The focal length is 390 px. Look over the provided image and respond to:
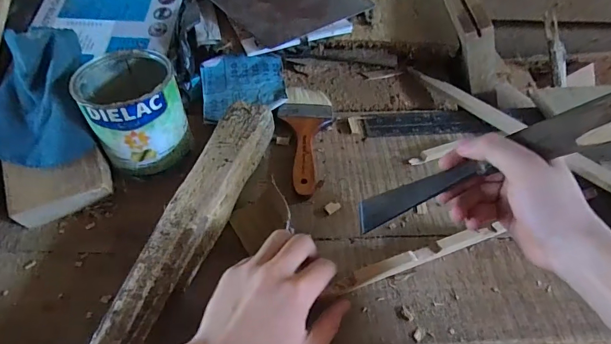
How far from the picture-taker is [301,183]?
431mm

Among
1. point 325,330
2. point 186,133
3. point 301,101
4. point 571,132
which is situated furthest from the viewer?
point 301,101

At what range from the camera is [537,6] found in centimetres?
88.1

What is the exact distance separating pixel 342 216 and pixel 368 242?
0.04 metres

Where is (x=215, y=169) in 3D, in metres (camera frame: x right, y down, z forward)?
(-0.092, -0.003, 0.396)

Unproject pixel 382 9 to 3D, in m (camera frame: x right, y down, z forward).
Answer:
(0.116, -0.245, 0.588)

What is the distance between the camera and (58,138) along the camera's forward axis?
0.40m

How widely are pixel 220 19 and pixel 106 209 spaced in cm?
31.1

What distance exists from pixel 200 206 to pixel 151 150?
0.10m

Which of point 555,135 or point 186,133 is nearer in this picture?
point 555,135

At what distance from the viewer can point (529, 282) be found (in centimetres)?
36.0

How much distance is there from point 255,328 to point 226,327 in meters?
0.02

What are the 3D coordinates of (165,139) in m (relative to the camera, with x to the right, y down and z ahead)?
(-0.152, -0.035, 0.423)

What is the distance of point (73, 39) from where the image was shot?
479mm

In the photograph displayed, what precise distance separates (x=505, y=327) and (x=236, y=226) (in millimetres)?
265

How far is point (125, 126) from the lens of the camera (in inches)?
15.20

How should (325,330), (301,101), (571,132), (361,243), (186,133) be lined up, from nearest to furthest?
(571,132) < (325,330) < (361,243) < (186,133) < (301,101)

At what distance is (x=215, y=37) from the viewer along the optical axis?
1.775 ft

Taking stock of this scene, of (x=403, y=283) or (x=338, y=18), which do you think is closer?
(x=403, y=283)

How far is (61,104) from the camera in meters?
0.40

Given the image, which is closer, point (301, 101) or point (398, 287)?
point (398, 287)

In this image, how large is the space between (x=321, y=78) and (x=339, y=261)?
304mm

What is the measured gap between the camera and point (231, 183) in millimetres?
396
